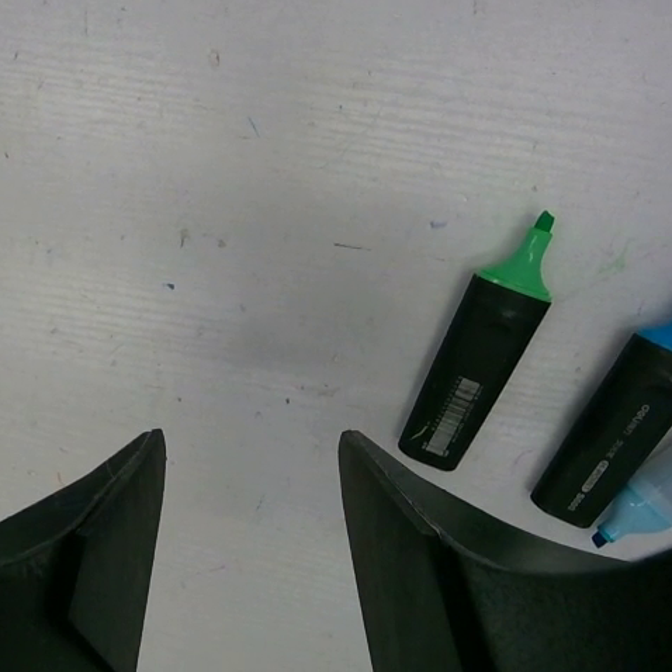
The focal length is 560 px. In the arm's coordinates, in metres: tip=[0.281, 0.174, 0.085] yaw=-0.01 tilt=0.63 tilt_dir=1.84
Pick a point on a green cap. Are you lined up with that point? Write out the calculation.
Green cap: pixel (518, 273)
Where the gripper would land, going straight down: (289, 342)
Offset right in the image ≈ 0.079 m
Offset up in the image ≈ 0.032 m
Image right, in the arm's axes = (cos(yaw), sin(yaw)) = (cos(-0.01), sin(-0.01)) = (1.000, -0.010)
Image up, in the arm's axes = (-sin(yaw), cos(yaw)) = (0.010, 1.000)
Move = offset right × image right + offset up × image up = 0.079 × (1.000, -0.010) + 0.032 × (0.010, 1.000) = (0.079, 0.031) m
Goal = tip + move = (0.281, 0.174) + (0.079, 0.031) = (0.360, 0.205) m
Length of the move = √(0.079² + 0.031²) = 0.085 m
Lined up (within 0.02 m)? 0.085 ≥ 0.02, so no
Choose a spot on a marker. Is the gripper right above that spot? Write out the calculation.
Marker: pixel (505, 302)
Where the gripper would land, going straight down: (289, 342)
Offset right in the image ≈ 0.075 m
Offset up in the image ≈ 0.022 m
Image right, in the arm's axes = (cos(yaw), sin(yaw)) = (cos(-0.01), sin(-0.01)) = (1.000, -0.010)
Image up, in the arm's axes = (-sin(yaw), cos(yaw)) = (0.010, 1.000)
Move = offset right × image right + offset up × image up = 0.075 × (1.000, -0.010) + 0.022 × (0.010, 1.000) = (0.075, 0.021) m
Goal = tip + move = (0.281, 0.174) + (0.075, 0.021) = (0.356, 0.195) m
Length of the move = √(0.075² + 0.021²) = 0.078 m
Lined up (within 0.02 m)? 0.078 ≥ 0.02, so no
